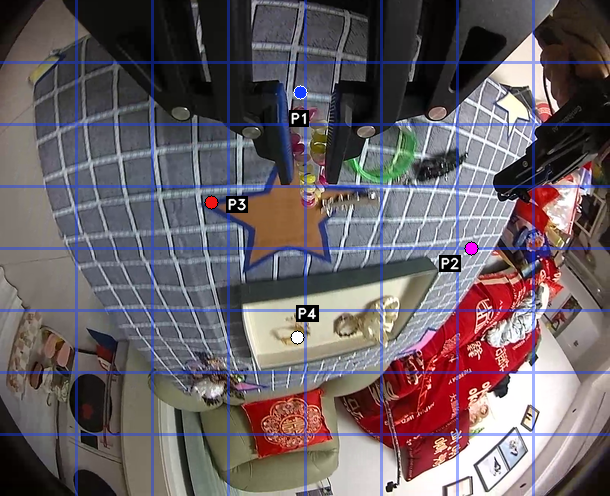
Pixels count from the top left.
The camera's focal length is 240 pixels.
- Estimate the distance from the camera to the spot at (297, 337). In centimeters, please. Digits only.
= 37.5
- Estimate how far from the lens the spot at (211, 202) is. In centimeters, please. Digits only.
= 20.6
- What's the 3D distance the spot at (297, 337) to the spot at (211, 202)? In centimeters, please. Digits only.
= 27.6
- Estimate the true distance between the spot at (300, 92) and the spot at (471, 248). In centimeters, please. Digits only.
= 41.9
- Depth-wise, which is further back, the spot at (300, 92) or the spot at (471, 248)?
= spot at (471, 248)
